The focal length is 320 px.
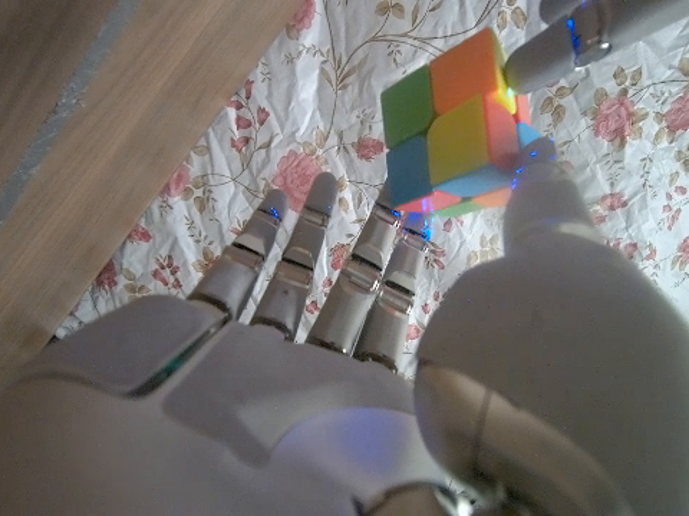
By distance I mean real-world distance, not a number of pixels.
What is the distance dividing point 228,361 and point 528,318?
6.1 cm

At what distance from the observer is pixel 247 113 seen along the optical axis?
0.477 metres

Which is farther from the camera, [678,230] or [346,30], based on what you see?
[678,230]

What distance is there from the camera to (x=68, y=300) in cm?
49.7

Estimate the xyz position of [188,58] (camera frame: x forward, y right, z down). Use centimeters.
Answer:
(31.2, -14.6, -17.3)

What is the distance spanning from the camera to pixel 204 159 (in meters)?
0.495

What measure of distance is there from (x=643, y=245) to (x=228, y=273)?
25.34 inches

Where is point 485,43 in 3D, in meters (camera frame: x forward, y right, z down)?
(0.120, 0.053, -0.073)

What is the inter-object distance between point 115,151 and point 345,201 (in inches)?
11.65

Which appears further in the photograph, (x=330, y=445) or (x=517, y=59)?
(x=517, y=59)

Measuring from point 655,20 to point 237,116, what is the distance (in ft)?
1.561

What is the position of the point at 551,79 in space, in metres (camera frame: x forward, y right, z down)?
(0.113, 0.073, -0.058)

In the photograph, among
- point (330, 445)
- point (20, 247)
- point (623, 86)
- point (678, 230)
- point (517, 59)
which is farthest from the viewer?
point (678, 230)

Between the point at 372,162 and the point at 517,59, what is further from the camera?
the point at 372,162

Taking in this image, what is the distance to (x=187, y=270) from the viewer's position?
0.541 metres

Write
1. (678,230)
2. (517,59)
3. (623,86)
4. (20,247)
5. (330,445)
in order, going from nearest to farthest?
1. (330,445)
2. (517,59)
3. (20,247)
4. (623,86)
5. (678,230)

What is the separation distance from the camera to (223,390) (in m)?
0.063

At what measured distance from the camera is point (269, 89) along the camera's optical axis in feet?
1.538

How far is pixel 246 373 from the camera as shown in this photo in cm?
7.1

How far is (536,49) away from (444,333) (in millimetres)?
108

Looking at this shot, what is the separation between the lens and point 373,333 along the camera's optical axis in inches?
5.19

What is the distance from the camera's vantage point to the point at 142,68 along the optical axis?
0.271m

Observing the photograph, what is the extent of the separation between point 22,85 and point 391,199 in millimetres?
226
